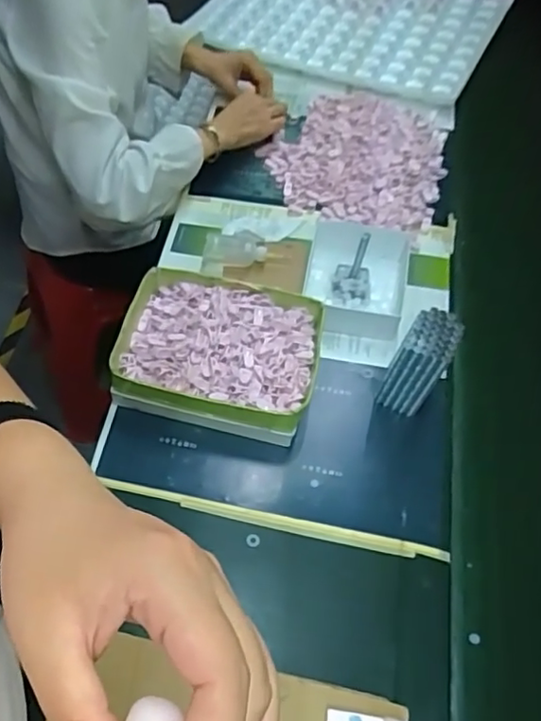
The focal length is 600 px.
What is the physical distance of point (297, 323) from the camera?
767 mm

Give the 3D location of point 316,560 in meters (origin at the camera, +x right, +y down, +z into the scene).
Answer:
(0.047, 0.217, 0.633)

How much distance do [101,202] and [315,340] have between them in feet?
1.181

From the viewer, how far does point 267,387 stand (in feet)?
2.297

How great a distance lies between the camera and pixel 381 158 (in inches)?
38.16

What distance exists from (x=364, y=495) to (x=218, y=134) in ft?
1.874

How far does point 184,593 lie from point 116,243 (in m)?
0.952

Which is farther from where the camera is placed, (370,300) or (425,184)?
(425,184)

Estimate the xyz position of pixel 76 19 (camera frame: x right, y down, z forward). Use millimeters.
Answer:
(-241, -405, 756)

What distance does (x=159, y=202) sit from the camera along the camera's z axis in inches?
35.72

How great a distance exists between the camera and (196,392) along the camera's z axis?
693 millimetres

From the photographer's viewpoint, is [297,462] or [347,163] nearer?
[297,462]

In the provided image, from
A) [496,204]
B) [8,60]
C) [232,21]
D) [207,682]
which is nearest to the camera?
[207,682]

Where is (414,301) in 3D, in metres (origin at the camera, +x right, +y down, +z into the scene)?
(0.185, -0.070, 0.875)

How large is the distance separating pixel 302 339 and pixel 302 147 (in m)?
0.401

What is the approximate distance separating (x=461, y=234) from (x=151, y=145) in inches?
18.19

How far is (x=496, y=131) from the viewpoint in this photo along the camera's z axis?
1.049 m

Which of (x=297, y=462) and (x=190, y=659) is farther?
(x=297, y=462)

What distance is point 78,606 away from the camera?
6.97 inches

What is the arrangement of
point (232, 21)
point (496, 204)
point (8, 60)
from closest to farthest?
point (8, 60), point (496, 204), point (232, 21)

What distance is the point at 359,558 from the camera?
640 millimetres

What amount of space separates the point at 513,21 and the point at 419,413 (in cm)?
78.9

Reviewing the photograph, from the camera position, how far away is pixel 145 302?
29.66 inches
